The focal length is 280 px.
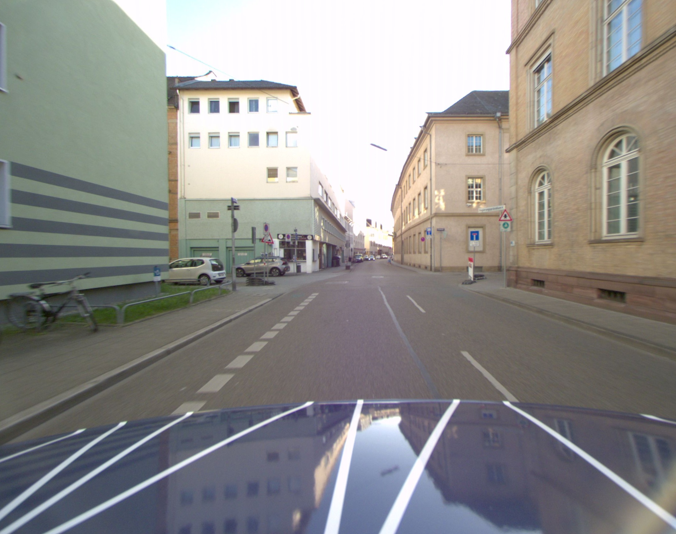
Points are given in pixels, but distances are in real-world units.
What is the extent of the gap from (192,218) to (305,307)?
20.0 metres

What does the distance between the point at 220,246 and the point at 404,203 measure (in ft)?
92.3

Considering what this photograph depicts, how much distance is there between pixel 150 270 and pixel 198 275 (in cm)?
521

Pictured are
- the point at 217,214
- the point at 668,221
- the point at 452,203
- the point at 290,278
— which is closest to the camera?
the point at 668,221

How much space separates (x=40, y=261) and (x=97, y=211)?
1.93 metres

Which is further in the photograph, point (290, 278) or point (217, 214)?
point (217, 214)

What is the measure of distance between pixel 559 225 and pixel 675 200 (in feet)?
11.2

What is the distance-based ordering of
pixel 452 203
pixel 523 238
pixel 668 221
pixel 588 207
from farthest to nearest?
pixel 452 203 → pixel 523 238 → pixel 588 207 → pixel 668 221

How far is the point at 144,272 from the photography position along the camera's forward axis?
32.6 feet

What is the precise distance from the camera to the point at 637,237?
20.2 feet

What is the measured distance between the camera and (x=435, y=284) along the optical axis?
14.2m

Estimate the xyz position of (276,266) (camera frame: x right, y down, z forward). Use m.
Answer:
(-4.29, -0.07, 20.83)

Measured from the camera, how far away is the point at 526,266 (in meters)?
10.4

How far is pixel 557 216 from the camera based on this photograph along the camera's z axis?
8.63 metres

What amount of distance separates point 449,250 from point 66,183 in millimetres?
22644

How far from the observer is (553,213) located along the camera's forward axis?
28.7ft

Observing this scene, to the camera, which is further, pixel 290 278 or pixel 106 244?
pixel 290 278

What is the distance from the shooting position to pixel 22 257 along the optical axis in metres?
6.60

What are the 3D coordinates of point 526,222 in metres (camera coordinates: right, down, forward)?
(7.36, -1.72, 10.44)

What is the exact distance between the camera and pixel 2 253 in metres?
6.25

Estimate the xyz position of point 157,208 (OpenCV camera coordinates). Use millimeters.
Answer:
(-6278, -2082, 10470)

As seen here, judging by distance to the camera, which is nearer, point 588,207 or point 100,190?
point 588,207

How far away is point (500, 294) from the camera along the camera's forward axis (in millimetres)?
10414
